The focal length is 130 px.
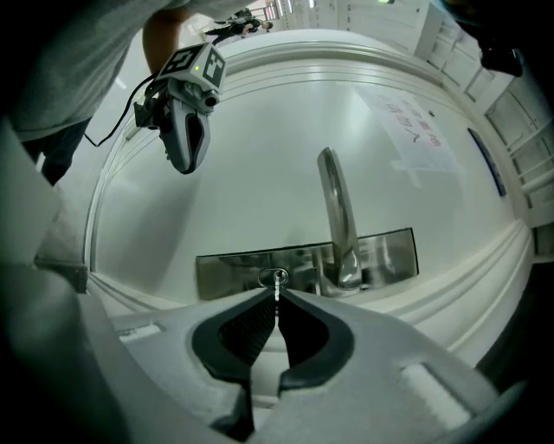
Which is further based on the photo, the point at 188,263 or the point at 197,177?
the point at 197,177

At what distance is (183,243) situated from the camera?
192mm

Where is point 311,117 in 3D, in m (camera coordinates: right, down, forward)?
(0.061, -0.200, 0.208)

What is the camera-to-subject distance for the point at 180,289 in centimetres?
17.3

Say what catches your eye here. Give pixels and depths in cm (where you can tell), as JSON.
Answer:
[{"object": "handle", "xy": [337, 217], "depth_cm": 10.8}, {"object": "small silver key", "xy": [278, 280]}, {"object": "steel lock plate", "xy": [229, 270], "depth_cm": 15.9}]

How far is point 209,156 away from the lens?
0.225 metres

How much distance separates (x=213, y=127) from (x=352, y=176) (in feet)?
1.029

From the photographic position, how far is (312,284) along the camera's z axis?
0.138 metres

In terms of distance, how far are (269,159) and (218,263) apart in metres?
0.174

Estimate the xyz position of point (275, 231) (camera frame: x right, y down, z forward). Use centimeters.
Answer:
(-0.5, 1.3, 17.2)

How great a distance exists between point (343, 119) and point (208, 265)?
1.120 feet

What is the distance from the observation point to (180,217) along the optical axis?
0.674ft

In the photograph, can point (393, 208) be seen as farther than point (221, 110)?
No

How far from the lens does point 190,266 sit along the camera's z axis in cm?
18.0

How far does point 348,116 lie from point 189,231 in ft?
1.191

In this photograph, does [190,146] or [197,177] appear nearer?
[190,146]

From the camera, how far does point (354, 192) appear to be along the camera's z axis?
165 mm

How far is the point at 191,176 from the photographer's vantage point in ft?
0.727
